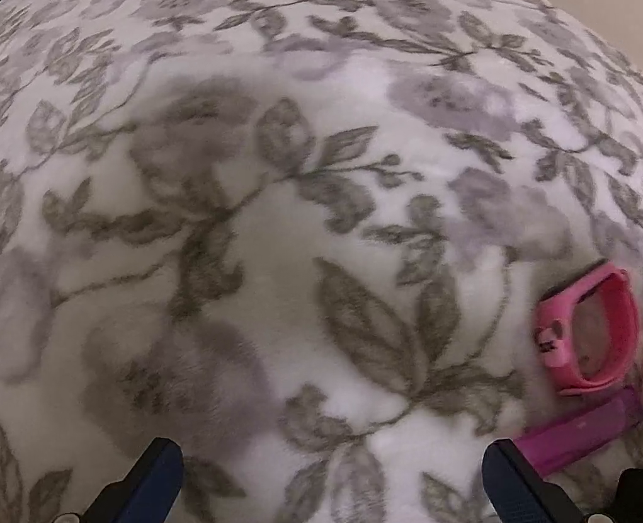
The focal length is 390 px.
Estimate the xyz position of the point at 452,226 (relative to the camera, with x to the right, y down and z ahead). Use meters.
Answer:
(0.055, -0.016, 0.159)

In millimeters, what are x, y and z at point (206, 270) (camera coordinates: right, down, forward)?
(-43, 3, 143)

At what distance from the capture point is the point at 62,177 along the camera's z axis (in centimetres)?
15.9

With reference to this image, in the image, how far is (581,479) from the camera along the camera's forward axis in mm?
117

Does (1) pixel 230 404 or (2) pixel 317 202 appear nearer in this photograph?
(1) pixel 230 404

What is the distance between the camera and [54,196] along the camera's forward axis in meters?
0.154

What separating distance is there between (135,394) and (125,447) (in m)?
0.020

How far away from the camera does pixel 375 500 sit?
0.112 metres

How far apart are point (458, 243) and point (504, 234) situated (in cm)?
2.5

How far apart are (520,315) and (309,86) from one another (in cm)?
14.8

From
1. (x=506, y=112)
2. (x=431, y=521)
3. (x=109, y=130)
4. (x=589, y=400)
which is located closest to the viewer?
(x=431, y=521)

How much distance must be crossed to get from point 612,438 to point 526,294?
74mm

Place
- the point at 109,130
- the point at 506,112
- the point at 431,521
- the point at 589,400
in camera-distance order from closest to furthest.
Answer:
the point at 431,521 → the point at 589,400 → the point at 109,130 → the point at 506,112

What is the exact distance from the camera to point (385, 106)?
0.185 meters

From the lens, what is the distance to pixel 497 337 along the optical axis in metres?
0.140

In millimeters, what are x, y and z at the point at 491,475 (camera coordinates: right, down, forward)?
(51, 61, 93)

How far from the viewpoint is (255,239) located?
0.149 meters

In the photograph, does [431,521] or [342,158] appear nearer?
[431,521]

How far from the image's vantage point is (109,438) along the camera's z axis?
0.114m

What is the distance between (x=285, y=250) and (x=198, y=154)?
0.064m

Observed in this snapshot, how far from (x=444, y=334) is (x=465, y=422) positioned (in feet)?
0.112

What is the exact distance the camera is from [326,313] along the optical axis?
0.139m

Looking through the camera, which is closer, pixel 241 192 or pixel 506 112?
pixel 241 192
